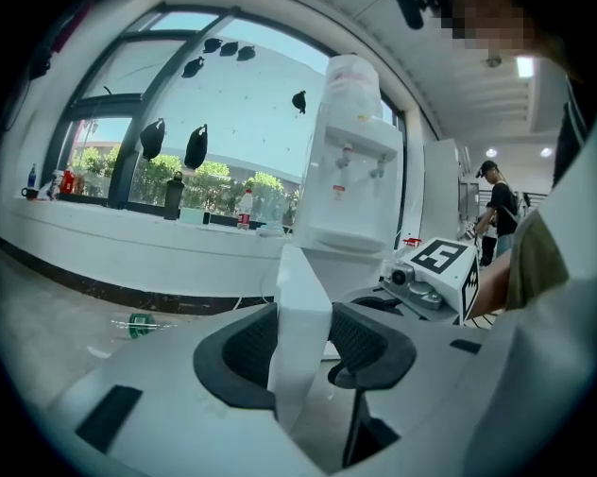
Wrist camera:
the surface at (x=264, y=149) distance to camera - 86.0 centimeters
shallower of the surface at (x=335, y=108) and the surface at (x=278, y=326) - The surface at (x=278, y=326)
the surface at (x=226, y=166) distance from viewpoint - 78.0 centimeters
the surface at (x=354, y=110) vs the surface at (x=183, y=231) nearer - The surface at (x=354, y=110)
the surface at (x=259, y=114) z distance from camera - 79.3 centimeters
